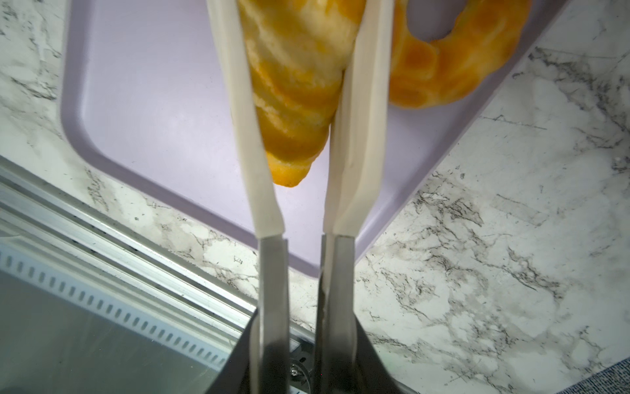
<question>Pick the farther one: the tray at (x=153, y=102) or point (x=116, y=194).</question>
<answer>Point (x=116, y=194).</answer>
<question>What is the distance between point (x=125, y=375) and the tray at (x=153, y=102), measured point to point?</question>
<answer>Roughly 36 centimetres.</answer>
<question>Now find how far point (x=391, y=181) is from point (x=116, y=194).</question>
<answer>Roughly 25 centimetres.</answer>
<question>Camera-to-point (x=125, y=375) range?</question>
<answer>Roughly 31 centimetres.</answer>
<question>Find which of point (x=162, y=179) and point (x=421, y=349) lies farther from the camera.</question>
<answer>Point (x=421, y=349).</answer>
